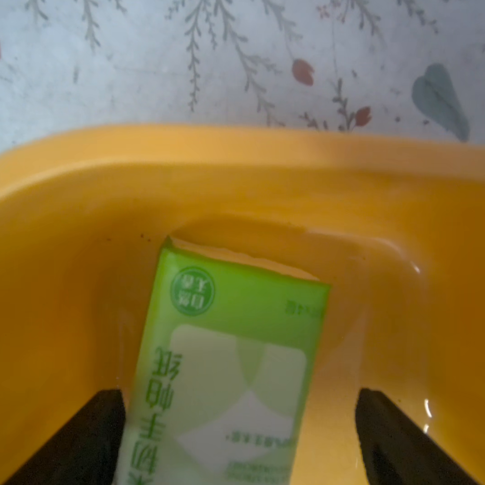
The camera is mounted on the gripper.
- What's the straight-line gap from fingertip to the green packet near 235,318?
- Estimated at 3.1 centimeters.
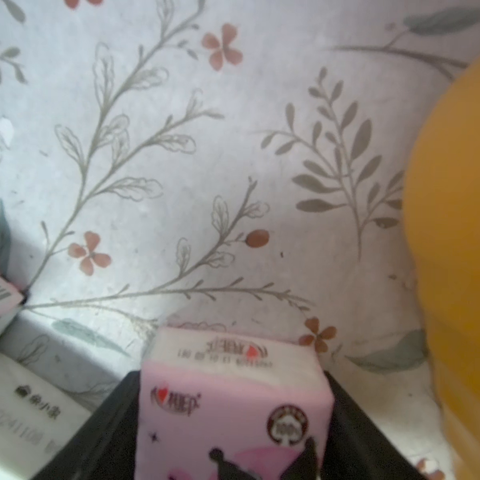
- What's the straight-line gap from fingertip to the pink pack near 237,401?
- Estimated at 2.5 centimeters.
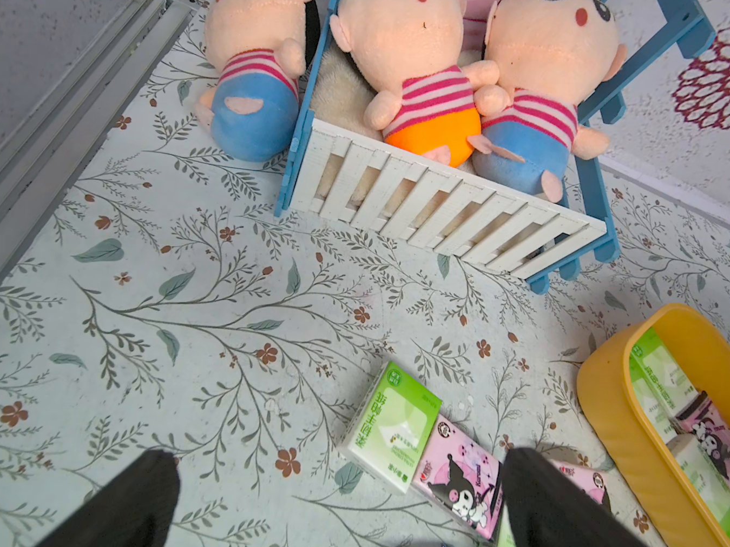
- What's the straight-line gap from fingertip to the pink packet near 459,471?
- Estimated at 22.1 centimeters.
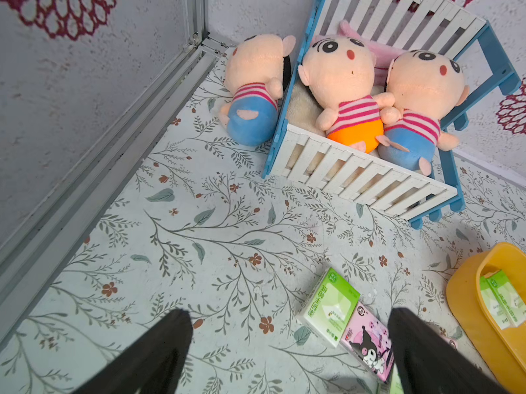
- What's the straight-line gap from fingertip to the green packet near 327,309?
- Estimated at 19.9 centimeters.
